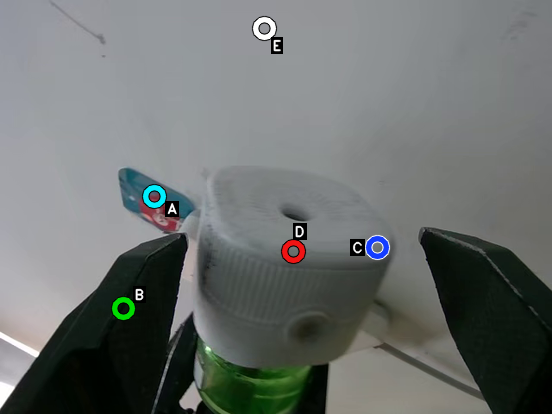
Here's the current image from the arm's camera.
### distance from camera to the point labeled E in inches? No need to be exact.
7

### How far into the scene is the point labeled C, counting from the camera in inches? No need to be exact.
4

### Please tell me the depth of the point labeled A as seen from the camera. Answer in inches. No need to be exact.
12

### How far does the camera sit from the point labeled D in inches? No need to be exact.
3

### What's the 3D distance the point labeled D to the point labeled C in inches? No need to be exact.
1

